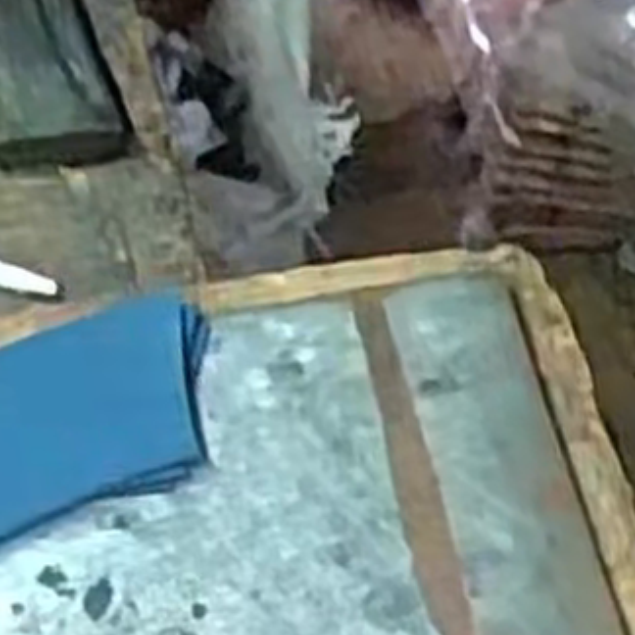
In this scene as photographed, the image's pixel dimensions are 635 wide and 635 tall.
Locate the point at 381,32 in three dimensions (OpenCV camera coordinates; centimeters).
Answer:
(8.8, -39.2, 211.0)

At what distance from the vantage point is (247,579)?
17.47 inches

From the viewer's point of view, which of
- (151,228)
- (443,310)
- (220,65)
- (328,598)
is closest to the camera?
(328,598)

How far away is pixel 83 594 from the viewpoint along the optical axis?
43.9cm

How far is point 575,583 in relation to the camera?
0.45m

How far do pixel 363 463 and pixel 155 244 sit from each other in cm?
15.2

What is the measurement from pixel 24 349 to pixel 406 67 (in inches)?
63.00

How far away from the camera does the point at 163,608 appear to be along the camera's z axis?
1.432 feet

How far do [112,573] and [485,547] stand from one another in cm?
11.1

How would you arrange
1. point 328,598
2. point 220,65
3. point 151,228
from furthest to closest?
point 220,65
point 151,228
point 328,598

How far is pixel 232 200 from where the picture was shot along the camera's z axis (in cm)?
98.3

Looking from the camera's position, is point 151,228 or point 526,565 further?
point 151,228

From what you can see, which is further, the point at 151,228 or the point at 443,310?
the point at 151,228

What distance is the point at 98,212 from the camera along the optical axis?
1.932 feet

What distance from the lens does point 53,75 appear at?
0.62m

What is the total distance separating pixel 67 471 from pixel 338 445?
0.08 meters

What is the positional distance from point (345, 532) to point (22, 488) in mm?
98

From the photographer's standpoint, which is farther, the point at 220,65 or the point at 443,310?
the point at 220,65

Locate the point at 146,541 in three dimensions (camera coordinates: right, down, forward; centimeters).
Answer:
(-5.1, 6.7, 45.2)

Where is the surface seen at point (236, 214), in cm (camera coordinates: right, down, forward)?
(-5.2, -6.6, 97.8)

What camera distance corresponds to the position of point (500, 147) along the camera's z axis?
67.73 inches

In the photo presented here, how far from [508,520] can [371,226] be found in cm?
143.2

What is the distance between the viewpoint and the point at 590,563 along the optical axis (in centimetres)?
45.3
